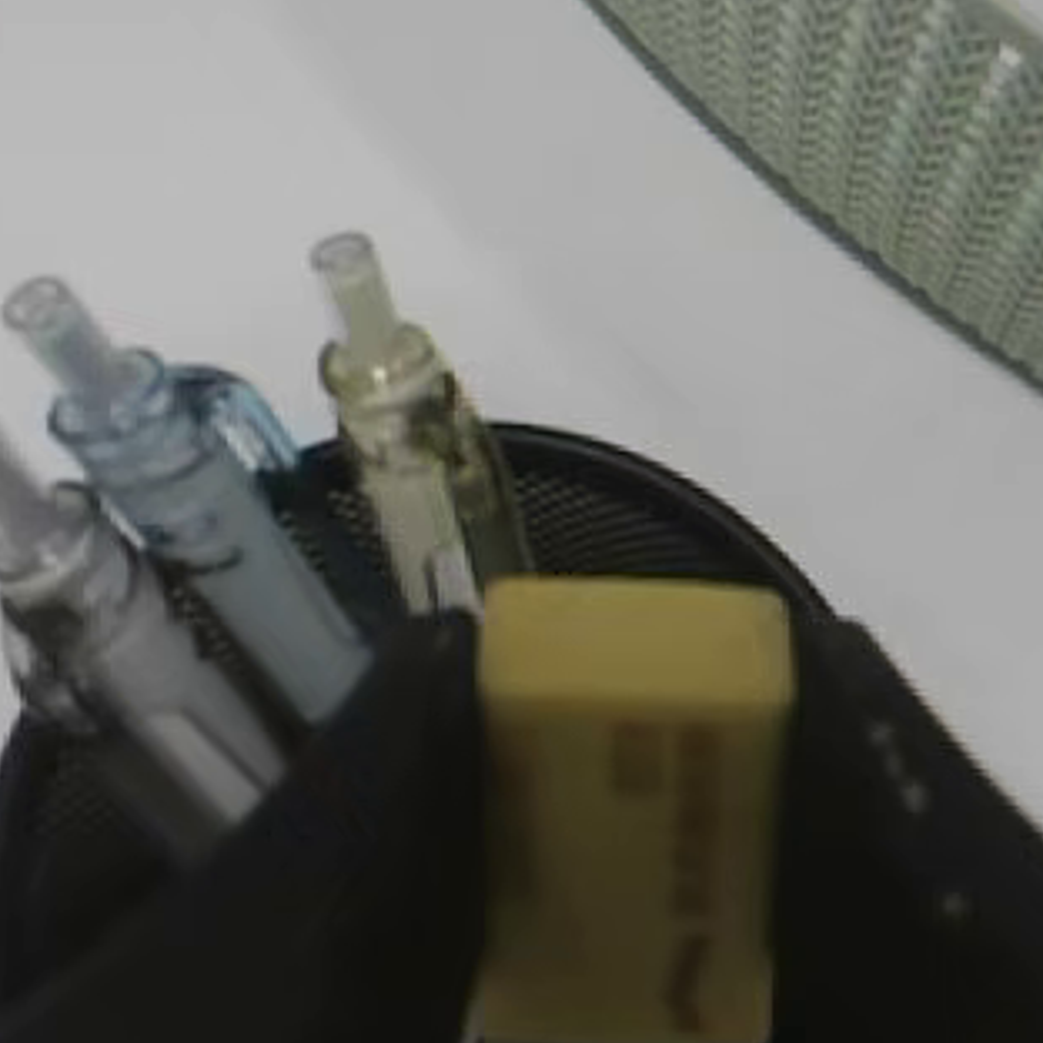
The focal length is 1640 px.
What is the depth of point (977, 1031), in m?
0.070
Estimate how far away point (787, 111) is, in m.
0.262
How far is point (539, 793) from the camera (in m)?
0.106
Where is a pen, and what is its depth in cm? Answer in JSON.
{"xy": [148, 426], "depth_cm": 13.7}
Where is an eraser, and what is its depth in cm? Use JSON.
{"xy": [633, 693], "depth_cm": 10.4}
